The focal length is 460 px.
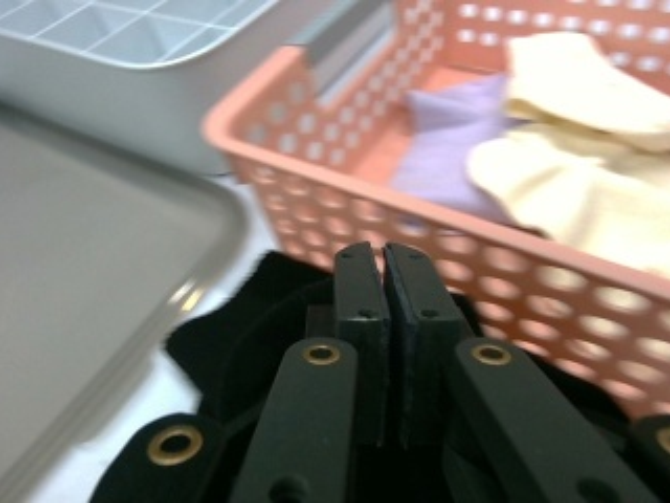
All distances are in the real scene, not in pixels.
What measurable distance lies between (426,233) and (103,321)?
16.8 cm

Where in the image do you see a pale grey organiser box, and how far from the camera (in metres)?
[120,99], 0.250 metres

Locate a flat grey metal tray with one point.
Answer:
(21, 242)

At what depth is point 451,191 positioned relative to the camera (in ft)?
0.699

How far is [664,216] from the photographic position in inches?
7.38

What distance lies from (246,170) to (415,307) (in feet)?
0.362

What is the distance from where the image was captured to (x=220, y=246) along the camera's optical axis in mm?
239

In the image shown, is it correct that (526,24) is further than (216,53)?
Yes

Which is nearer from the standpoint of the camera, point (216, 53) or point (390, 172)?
point (216, 53)

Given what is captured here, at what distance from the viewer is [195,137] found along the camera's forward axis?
0.248 metres

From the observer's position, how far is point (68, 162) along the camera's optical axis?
308mm

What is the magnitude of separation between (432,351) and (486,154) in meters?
0.167

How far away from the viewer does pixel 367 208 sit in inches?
5.74

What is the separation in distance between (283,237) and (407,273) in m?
0.114

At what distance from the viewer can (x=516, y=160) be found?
0.690 feet

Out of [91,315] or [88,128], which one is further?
[88,128]

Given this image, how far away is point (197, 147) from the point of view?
0.256 metres

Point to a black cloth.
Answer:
(237, 323)

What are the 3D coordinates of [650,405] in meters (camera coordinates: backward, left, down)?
(-0.143, -0.100, 0.049)

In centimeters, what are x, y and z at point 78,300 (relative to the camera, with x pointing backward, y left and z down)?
(-23.2, 13.1, 2.5)

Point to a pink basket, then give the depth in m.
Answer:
(256,120), 0.181 m
